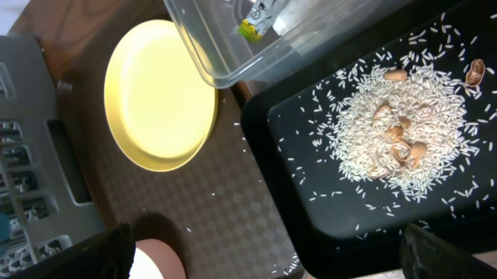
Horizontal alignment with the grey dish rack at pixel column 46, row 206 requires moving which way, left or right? left
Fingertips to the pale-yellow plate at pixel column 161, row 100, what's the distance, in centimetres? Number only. 30.4
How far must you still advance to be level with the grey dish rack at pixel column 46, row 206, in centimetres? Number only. 23.7
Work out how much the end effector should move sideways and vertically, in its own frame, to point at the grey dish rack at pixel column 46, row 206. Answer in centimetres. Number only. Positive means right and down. -30.9, 16.1
